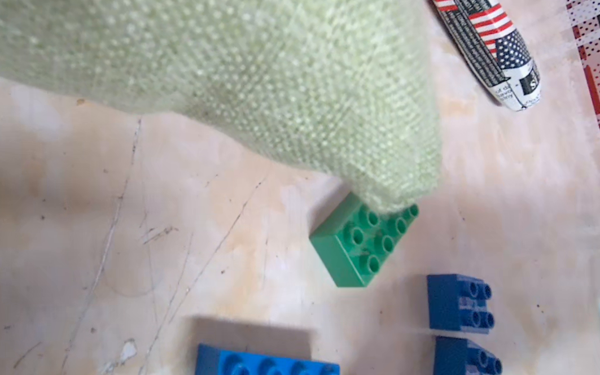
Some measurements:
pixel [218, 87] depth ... 7.9 cm
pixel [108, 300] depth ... 13.4 cm
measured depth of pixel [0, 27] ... 6.0 cm
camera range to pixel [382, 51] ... 8.5 cm
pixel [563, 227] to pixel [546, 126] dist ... 10.2 cm
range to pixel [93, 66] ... 6.8 cm
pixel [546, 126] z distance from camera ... 46.4 cm
